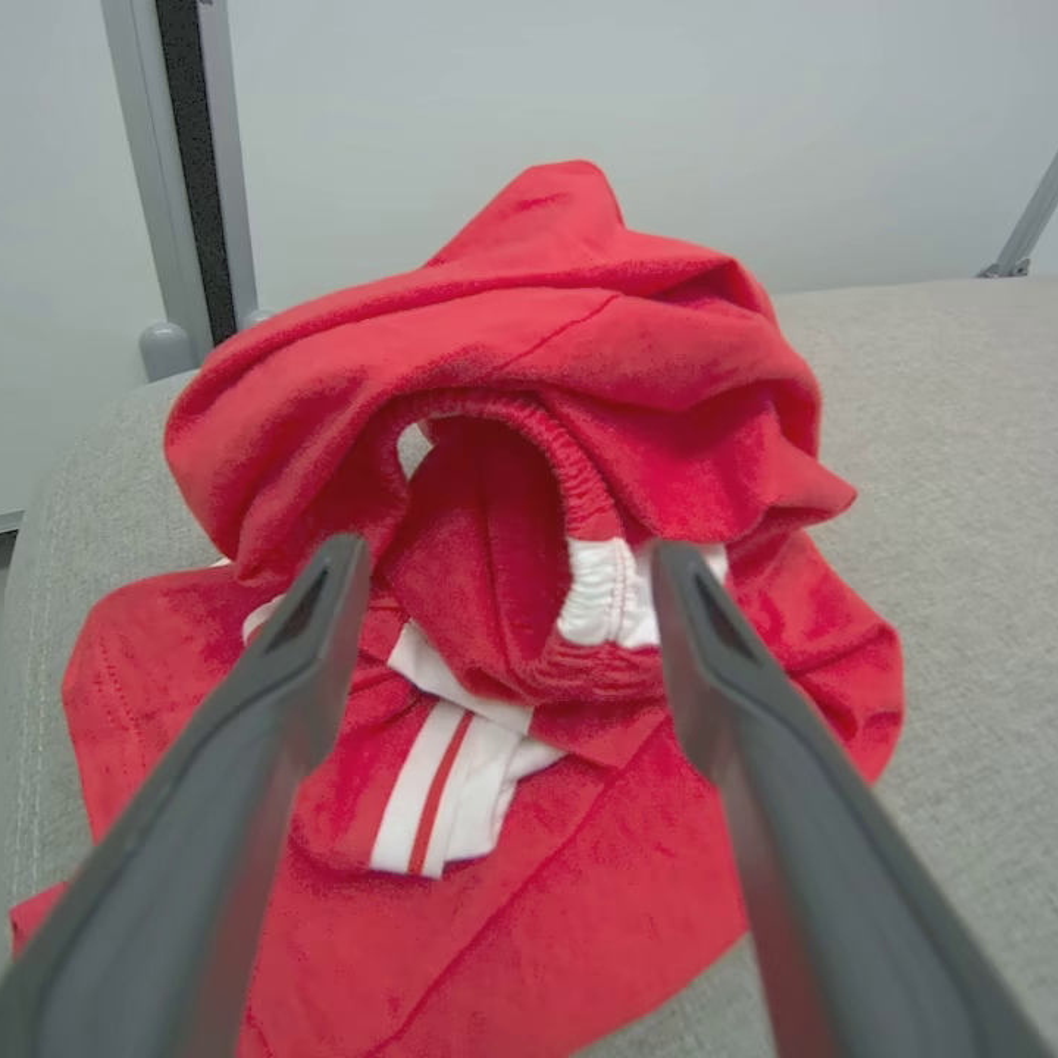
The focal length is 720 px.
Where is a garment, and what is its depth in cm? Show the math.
Position in the image: (504, 905)
Edges: (287, 313), (674, 991)
Size in pixels = √((674 − 287)² + (991 − 313)²) = 781 px
True size ≈ 17.2 cm
Distance from the camera = focal length × true size ÷ size in pixels = 720 × 17.2 ÷ 781 = 15.9 cm
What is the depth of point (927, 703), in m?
0.221
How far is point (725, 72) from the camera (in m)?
0.632
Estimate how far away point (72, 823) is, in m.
0.190
